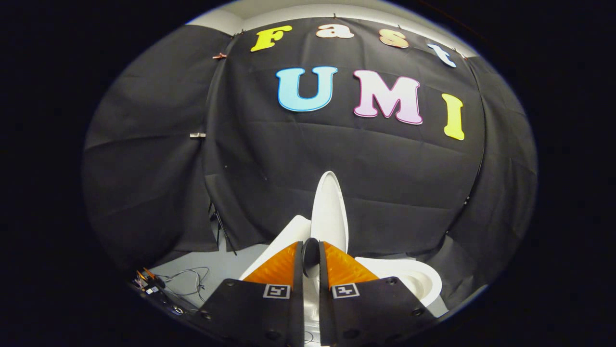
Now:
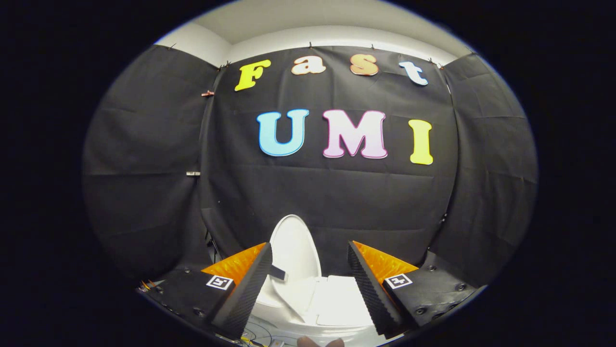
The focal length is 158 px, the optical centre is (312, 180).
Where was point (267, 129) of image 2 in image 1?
[289, 84]
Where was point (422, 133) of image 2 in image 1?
[455, 108]
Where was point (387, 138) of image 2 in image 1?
[422, 106]
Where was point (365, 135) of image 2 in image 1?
[400, 99]
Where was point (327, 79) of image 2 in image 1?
[357, 44]
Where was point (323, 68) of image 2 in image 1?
[351, 35]
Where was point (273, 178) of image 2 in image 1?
[292, 137]
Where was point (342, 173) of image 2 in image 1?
[374, 135]
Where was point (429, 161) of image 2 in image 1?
[461, 136]
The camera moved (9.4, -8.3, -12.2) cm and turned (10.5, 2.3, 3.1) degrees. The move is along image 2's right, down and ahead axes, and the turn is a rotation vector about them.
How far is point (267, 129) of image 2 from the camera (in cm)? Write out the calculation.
Same point in image 1: (289, 84)
Lens distortion: too large to triangulate
Depth by eye ≈ 90.1 cm
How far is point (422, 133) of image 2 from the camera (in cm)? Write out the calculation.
Same point in image 1: (455, 108)
Lens distortion: too large to triangulate
Depth by eye ≈ 74.8 cm
